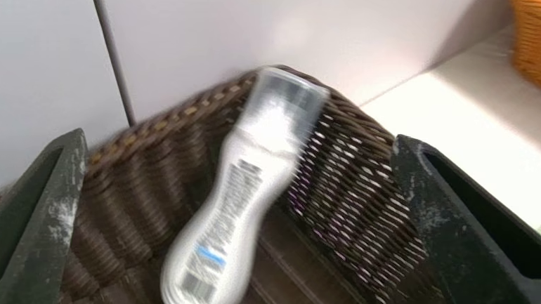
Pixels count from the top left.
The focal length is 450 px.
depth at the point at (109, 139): 257 mm.
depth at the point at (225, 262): 255 mm.
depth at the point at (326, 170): 297 mm.
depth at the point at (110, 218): 271 mm.
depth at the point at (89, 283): 288 mm.
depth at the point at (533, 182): 381 mm.
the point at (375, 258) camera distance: 294 mm.
